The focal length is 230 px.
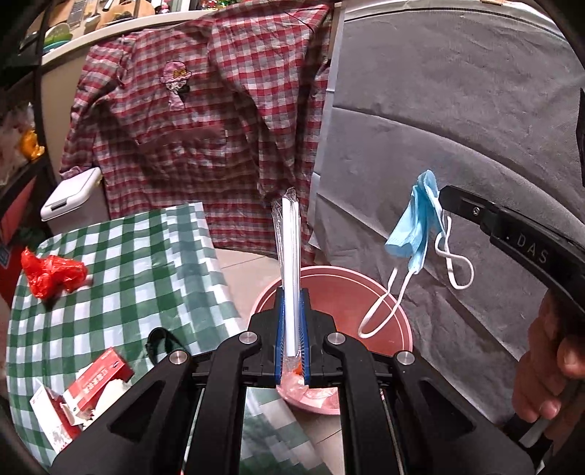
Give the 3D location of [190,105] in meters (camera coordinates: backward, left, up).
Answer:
(-0.487, 0.279, 0.358)

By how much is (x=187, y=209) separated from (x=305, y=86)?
0.357 m

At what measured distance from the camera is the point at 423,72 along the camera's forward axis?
0.203 m

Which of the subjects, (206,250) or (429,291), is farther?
(206,250)

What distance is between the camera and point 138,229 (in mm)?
358

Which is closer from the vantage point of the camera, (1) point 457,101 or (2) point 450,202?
(2) point 450,202

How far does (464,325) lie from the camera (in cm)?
23.4

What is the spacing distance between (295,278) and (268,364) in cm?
5.4

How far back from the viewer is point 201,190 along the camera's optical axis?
671mm

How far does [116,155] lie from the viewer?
0.534m

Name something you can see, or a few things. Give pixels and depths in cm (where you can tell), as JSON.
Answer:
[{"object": "table", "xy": [146, 263], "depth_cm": 30.0}, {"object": "red bag", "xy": [51, 272]}]

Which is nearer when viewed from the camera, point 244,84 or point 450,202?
point 450,202

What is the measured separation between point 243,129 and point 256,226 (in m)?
0.326

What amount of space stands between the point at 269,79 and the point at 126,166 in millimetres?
554

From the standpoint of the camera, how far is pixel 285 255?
121 millimetres

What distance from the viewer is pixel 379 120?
0.996ft

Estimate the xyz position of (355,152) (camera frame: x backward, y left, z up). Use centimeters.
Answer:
(-36.6, -11.1, 15.0)

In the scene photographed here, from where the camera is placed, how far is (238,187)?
25.75 inches
